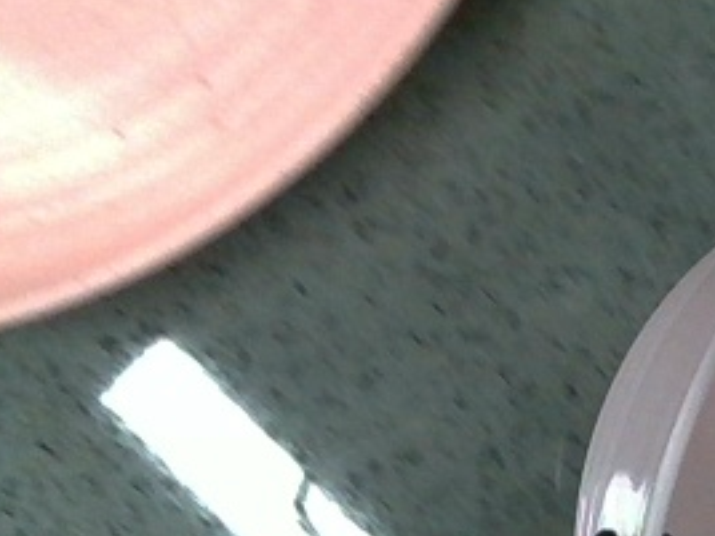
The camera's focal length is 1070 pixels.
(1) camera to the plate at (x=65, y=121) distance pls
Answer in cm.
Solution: 19.2cm
